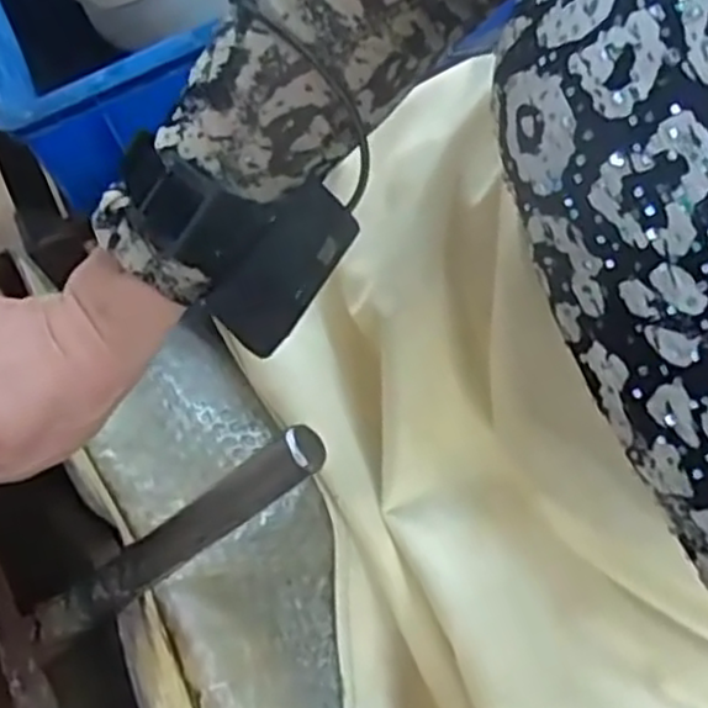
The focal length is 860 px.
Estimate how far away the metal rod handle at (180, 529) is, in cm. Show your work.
Edge pixels: (34, 640), (320, 438)
True span ≈ 14.6 cm
Span in pixels = √((320 − 34)² + (640 − 438)²) = 350 px
Distance from the camera = focal length × true span / span in pixels = 860 × 14.6 / 350 = 35.9 cm
